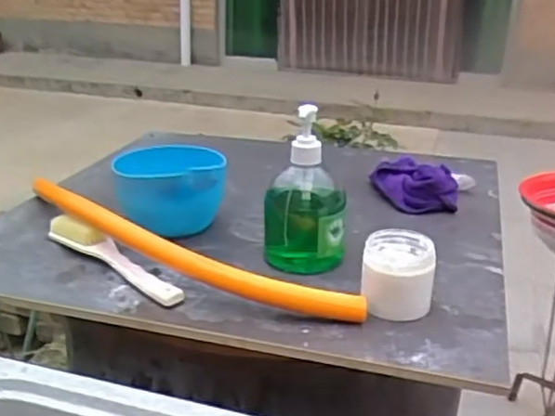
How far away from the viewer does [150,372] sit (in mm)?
667

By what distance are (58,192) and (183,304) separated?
27.1 centimetres

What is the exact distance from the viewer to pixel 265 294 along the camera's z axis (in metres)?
0.589

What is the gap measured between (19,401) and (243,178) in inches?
19.96

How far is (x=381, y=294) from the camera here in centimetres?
58.9

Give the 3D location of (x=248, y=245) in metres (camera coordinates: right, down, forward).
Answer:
(-0.033, 0.043, 0.754)

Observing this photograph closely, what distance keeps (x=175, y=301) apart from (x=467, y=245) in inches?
13.71

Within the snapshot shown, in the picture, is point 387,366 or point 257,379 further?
point 257,379

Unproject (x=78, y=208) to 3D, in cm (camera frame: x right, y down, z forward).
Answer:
(-22.4, 0.1, 72.8)

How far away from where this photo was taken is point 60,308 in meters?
0.621

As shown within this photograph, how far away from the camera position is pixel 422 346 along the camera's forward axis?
0.560 m

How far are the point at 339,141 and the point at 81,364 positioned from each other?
1.158 metres

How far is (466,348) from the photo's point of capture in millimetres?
558

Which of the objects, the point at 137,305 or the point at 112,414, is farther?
the point at 137,305

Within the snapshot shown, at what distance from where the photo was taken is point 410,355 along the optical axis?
0.546 metres

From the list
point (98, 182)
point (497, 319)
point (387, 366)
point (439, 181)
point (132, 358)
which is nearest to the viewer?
point (387, 366)

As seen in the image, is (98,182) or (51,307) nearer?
(51,307)

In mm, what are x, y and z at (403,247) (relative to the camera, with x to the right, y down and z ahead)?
(121, 38, 636)

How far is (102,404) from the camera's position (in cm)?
55.1

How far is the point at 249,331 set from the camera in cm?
57.9

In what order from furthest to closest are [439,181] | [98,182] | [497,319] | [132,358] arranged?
1. [98,182]
2. [439,181]
3. [132,358]
4. [497,319]

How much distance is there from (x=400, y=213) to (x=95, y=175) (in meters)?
0.467

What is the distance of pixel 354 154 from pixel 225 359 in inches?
23.29
